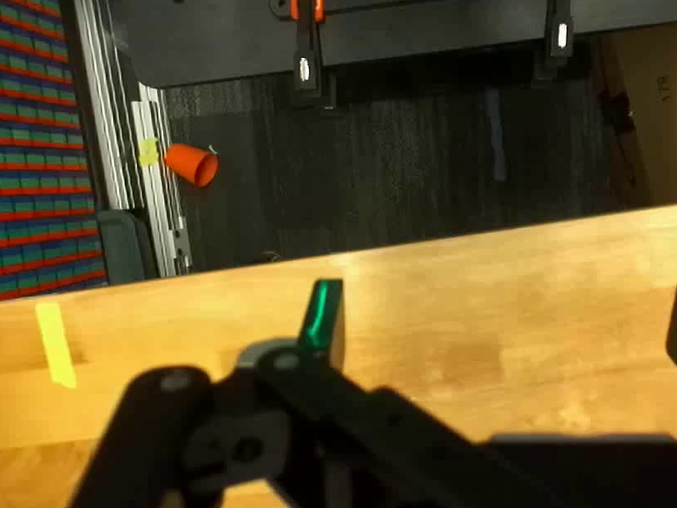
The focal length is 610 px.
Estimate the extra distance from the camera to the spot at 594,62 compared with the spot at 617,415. roughly 0.68 m
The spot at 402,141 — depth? roughly 1.32 m
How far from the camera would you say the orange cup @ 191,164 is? roughly 1.30 m
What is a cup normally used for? A cup is normally used for holding drinks.
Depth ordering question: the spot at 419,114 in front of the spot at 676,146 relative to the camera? no
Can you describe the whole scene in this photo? The camera looks down past blurry black mechanical parts, one with a shiny green tip, at a light wooden surface with a strip of yellow tape on it. Beyond the wood is a dark floor where an orange cup lies on its side next to some metal rails. A dark surface with black clamps runs along the top, and a panel with a red, green and blue pattern is on the left.
